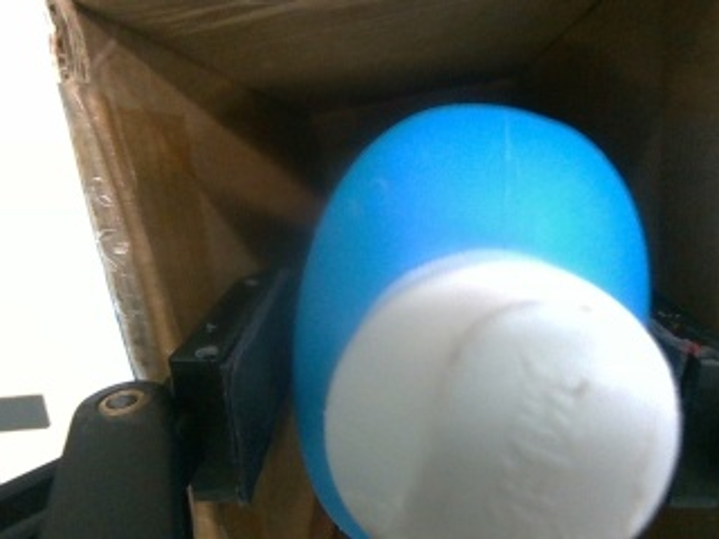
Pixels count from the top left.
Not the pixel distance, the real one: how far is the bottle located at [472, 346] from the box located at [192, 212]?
69 millimetres.
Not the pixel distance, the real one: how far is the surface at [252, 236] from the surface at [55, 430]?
247 millimetres.
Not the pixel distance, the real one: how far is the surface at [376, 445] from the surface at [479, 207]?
35 millimetres.
